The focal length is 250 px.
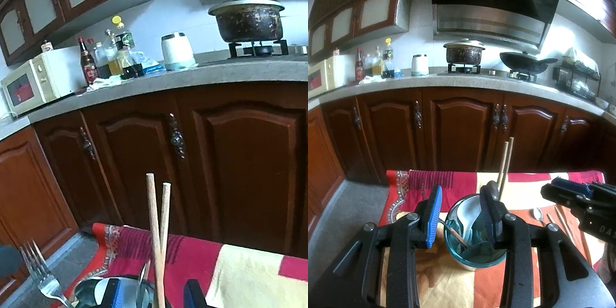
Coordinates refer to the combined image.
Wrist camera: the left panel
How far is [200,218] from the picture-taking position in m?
0.869

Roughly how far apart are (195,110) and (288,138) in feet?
0.859

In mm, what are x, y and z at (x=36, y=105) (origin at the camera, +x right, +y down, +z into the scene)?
(-668, -313, 1361)

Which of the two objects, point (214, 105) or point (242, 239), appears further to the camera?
point (242, 239)

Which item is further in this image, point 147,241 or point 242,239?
point 242,239

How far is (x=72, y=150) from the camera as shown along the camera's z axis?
3.567 feet

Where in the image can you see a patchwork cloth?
(291, 301)

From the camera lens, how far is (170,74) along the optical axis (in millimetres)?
682

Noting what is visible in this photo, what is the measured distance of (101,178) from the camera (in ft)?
3.490

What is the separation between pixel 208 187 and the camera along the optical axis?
0.796 metres

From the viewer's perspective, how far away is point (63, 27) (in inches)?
48.22

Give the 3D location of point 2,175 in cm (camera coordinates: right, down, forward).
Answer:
(-69.5, 6.0, 103.6)

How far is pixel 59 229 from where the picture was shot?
1297 millimetres

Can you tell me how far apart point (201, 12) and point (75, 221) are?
1303 mm

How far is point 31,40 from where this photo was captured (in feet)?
4.334

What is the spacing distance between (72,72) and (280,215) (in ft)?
4.093

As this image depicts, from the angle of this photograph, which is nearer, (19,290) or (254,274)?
(254,274)

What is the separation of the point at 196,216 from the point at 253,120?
418mm
